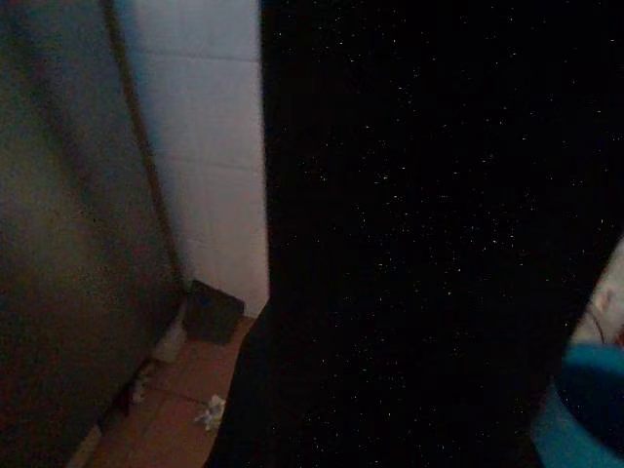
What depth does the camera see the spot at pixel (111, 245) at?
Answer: About 30.7 in from the camera.
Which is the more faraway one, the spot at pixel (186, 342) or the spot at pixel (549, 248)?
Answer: It would be the spot at pixel (186, 342).
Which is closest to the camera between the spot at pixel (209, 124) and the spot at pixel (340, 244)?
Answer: Should be the spot at pixel (340, 244).
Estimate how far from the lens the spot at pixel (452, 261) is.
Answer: That's 2.7 in.
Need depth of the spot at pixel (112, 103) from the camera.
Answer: It's 28.3 in away.
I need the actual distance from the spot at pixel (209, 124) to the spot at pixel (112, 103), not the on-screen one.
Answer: 7.3 in or so.
